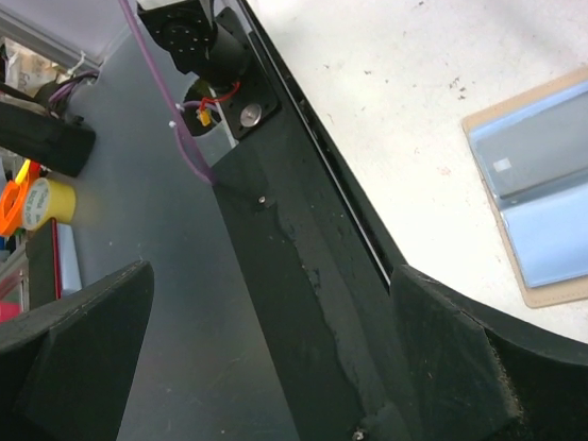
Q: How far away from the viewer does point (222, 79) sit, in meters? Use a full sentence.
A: Seen from the camera, point (222, 79) lies at a depth of 0.492m.
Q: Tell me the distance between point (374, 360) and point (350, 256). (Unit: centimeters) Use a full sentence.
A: Measured point to point, point (374, 360) and point (350, 256) are 9.2cm apart.
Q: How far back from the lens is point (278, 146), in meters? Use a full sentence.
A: The estimated depth of point (278, 146) from the camera is 0.462m.
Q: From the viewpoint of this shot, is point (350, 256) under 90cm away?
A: yes
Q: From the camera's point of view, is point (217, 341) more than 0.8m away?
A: no
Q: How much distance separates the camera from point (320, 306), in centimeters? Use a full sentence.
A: Looking through the camera, point (320, 306) is about 38.8cm away.
